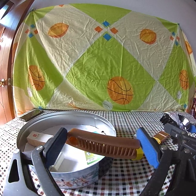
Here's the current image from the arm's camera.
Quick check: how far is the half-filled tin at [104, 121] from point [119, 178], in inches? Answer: 7.2in
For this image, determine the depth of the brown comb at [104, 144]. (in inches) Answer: 3.9in
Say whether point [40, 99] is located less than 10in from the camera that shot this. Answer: no
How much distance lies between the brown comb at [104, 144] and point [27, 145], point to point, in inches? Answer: 9.3in
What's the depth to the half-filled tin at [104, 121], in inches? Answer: 11.3in
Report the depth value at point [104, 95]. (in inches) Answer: 20.0in
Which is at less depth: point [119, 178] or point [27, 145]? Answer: point [119, 178]
